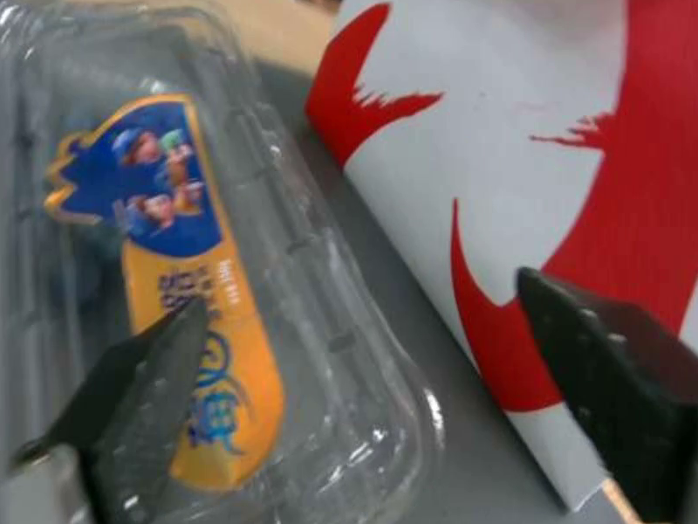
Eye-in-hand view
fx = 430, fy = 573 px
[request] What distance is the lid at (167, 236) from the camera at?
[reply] 140 millimeters
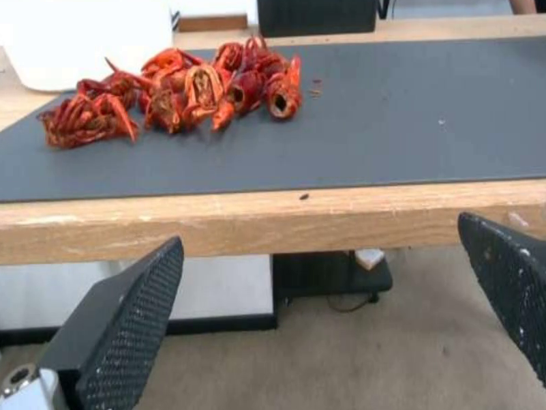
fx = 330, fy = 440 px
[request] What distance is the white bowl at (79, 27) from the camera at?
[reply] 369 millimeters
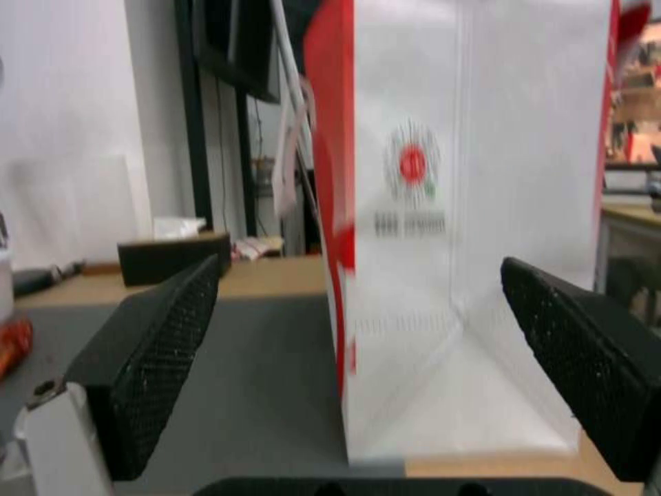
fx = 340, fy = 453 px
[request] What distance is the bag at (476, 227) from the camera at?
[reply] 259 millimeters
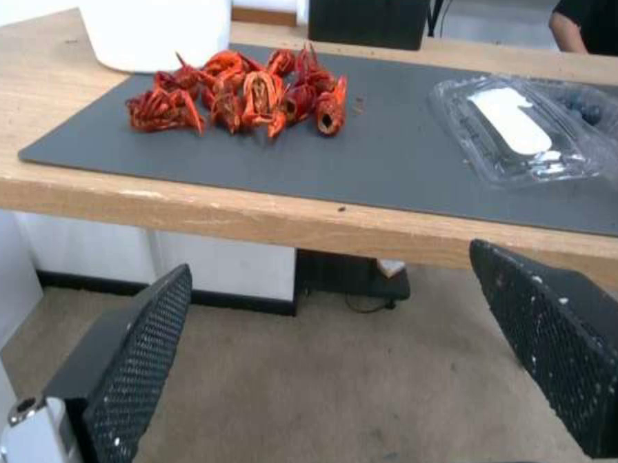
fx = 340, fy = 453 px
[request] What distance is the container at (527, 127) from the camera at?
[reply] 334 millimeters
